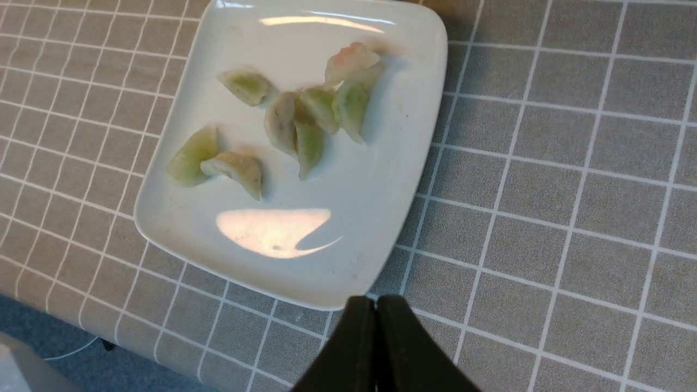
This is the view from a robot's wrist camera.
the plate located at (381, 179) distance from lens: 360 millimetres
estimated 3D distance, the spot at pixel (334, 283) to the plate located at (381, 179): 83 millimetres
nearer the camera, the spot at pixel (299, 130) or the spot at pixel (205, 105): The spot at pixel (299, 130)
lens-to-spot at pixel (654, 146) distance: 300 millimetres
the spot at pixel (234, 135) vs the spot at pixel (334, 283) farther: The spot at pixel (234, 135)
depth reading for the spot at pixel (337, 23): 398 millimetres
